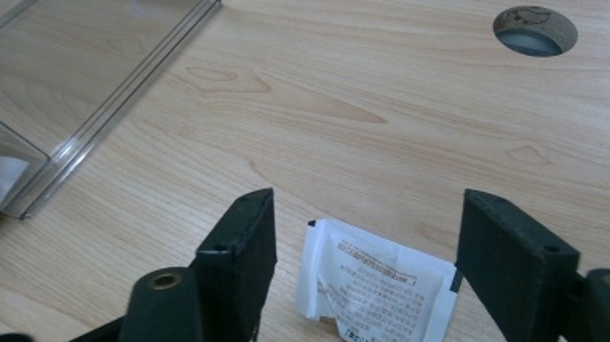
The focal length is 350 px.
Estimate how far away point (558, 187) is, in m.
0.16
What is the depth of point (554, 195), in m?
0.16
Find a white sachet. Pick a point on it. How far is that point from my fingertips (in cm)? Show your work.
Where the fingertips would meet: pixel (365, 211), depth ≈ 11.2 cm
White sachet: pixel (377, 285), depth ≈ 13.9 cm
Ahead = object depth − fingertip depth = 13.9 − 11.2 = 2.7 cm
Right of the fingertips ≈ 0.7 cm
Down from the fingertips ≈ 3.1 cm
Distance = √(ahead² + right² + down²) = √(2.7² + 0.7² + 3.1²) = 4.2 cm
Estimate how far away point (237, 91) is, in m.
0.21
